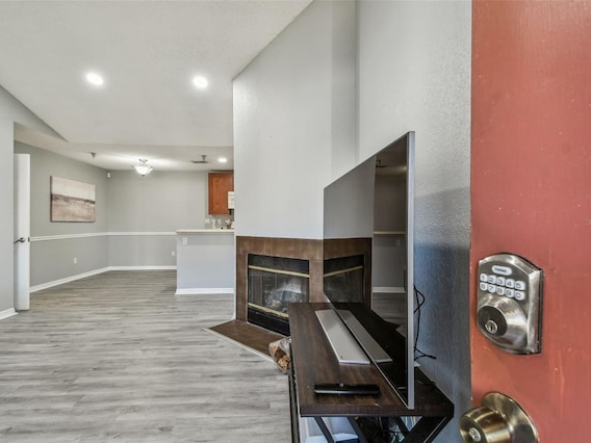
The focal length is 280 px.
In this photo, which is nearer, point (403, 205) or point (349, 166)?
point (403, 205)

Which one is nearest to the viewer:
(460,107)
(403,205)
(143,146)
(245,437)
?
(403,205)

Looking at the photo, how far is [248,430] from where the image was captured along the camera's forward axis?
1543mm

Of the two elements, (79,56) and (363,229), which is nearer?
(363,229)

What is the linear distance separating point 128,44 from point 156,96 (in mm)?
746

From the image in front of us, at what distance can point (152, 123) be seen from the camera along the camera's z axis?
385 cm

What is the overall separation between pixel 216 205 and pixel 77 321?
3.55 m

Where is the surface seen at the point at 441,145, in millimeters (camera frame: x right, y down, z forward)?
(505, -264, 972)

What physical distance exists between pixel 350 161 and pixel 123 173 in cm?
622

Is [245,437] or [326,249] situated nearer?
[245,437]

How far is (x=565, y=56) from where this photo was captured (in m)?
0.29

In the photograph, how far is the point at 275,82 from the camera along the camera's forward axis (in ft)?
8.72

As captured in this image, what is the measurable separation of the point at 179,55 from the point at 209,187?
3.66 metres

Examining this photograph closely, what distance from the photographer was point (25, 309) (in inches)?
136

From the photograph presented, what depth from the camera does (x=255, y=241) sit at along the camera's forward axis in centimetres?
285

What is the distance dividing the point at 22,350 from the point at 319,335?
2849 millimetres

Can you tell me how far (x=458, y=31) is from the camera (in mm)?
910

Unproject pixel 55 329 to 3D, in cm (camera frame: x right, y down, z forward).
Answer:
(-257, 115, 291)

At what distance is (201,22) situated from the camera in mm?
2425

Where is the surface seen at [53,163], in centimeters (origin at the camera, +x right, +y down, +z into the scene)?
(-434, -103, 487)

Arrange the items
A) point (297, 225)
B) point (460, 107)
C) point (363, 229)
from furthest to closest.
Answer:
point (297, 225) → point (363, 229) → point (460, 107)

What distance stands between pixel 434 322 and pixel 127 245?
279 inches

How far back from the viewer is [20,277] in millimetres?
3461
